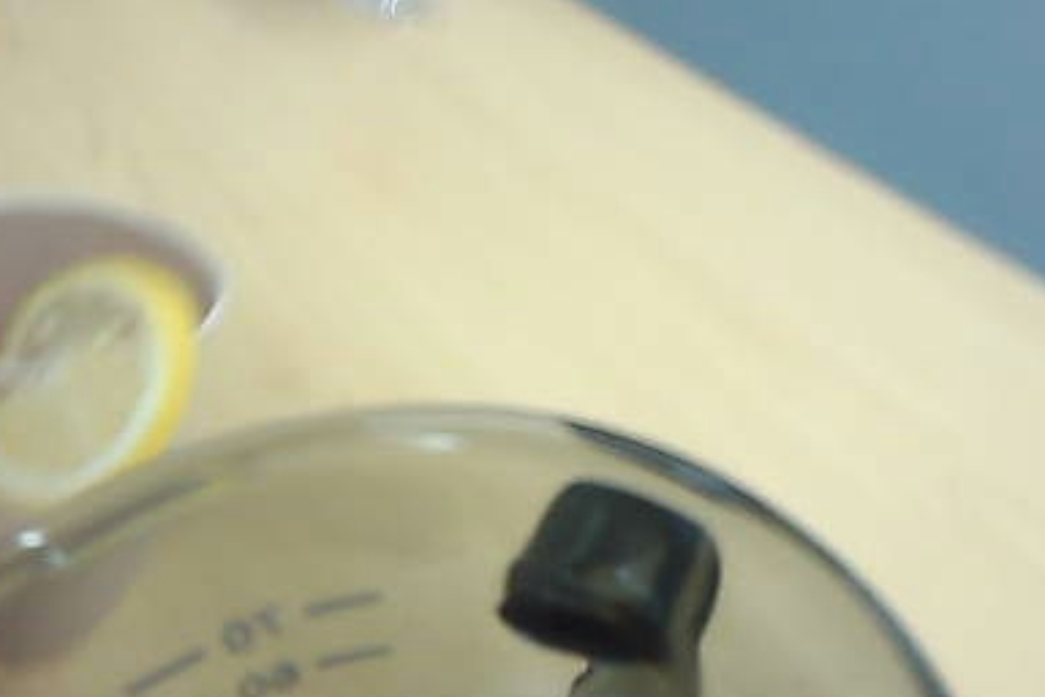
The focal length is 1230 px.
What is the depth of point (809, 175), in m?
0.66
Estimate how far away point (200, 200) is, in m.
0.50
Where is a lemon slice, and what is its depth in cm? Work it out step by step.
Pixel: (102, 338)
Endpoints: (20, 505), (153, 265)
Size in pixels = √((153 − 20)² + (505 − 265)²) = 274 px
True size ≈ 5.3 cm
Depth = focal length × true size / size in pixels = 1230 × 5.3 / 274 = 23.8 cm
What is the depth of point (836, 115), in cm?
195.6
